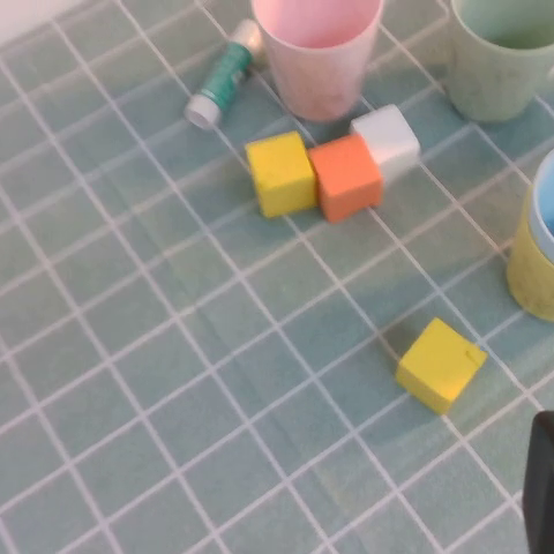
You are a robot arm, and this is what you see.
**Tell me how wide the lone yellow block is. [inches] Return JSON.**
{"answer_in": 1.4}

